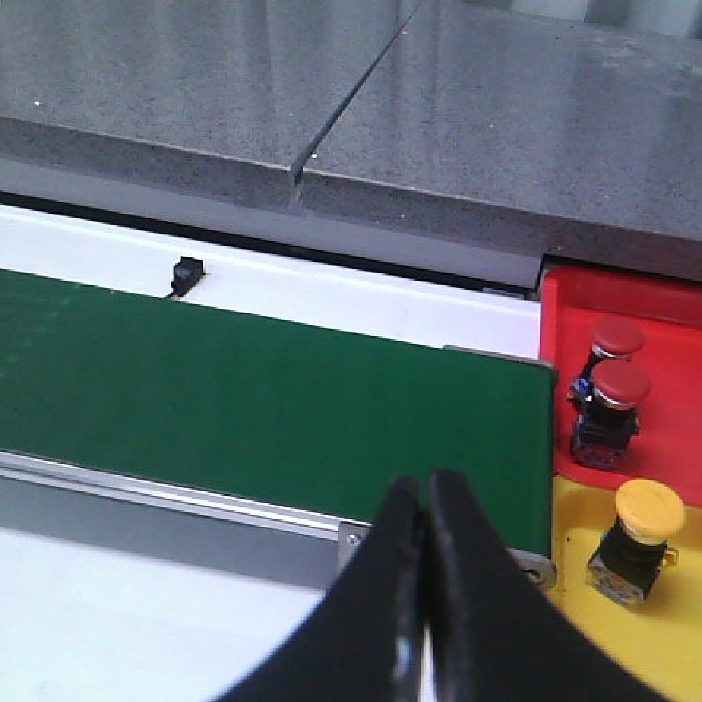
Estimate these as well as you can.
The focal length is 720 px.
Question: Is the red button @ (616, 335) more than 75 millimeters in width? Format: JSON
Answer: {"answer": false}

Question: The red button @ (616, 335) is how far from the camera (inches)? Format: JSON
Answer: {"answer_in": 20.1}

